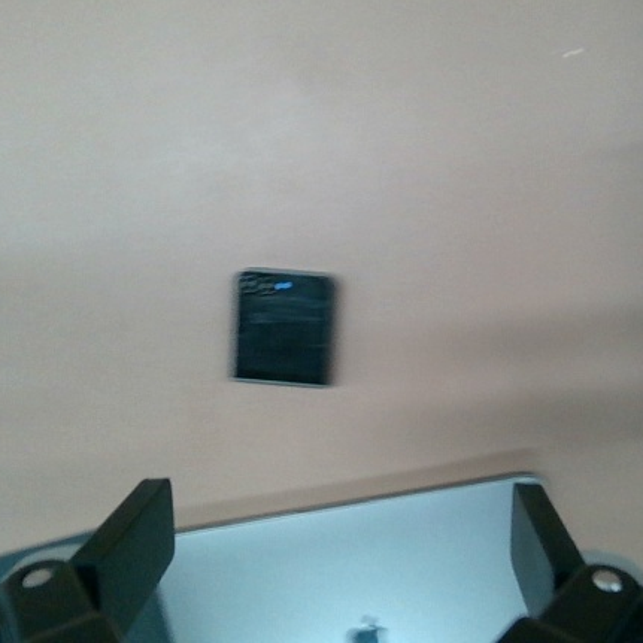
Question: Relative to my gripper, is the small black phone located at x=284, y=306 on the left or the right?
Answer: left

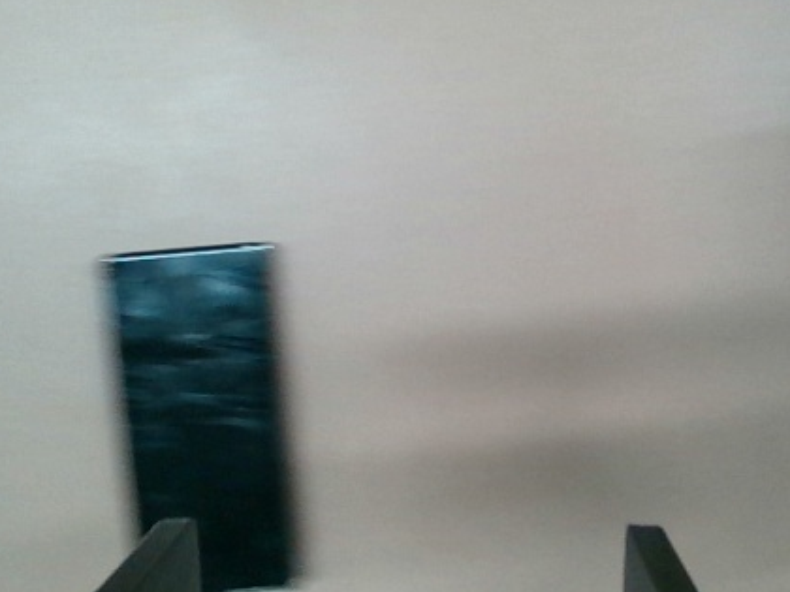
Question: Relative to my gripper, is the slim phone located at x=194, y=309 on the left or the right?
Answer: left

